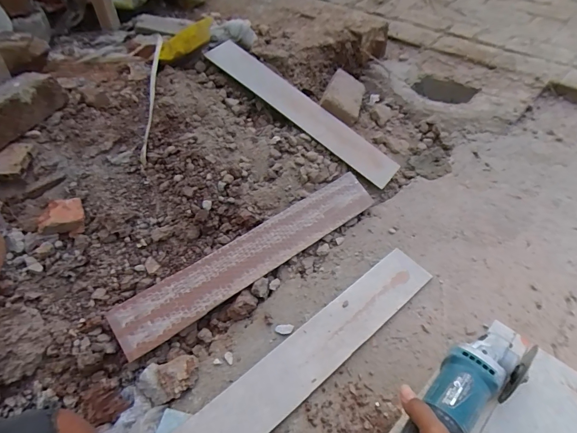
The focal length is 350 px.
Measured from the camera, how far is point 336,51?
3.724 feet

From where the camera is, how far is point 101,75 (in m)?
0.942

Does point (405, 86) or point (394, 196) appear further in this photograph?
point (405, 86)

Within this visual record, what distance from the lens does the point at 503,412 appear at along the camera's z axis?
1.484 feet

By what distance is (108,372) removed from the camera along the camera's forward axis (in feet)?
1.981

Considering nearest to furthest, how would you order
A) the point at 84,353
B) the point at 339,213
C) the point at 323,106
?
the point at 84,353 < the point at 339,213 < the point at 323,106

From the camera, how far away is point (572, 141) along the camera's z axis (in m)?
0.962

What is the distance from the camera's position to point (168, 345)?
65.1 centimetres

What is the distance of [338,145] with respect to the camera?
35.54 inches

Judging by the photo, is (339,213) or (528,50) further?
(528,50)

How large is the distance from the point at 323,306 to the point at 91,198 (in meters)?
0.514

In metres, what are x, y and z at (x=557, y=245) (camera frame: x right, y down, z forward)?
(0.577, 0.063, 0.750)

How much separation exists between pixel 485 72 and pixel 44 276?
4.431ft

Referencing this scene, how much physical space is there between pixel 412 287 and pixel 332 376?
235mm

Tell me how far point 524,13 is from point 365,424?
158.6 centimetres

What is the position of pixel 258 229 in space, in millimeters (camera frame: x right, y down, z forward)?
(-65, 28, 750)

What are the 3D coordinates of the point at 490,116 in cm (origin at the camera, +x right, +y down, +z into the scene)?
(59.7, -29.5, 103.4)

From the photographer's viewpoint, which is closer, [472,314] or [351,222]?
[472,314]

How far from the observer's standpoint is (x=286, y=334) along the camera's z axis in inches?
25.69

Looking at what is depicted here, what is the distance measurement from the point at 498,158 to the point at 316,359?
727mm

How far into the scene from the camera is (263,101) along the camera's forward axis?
935mm

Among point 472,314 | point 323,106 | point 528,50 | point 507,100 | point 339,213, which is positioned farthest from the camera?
point 528,50

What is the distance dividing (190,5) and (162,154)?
880 millimetres
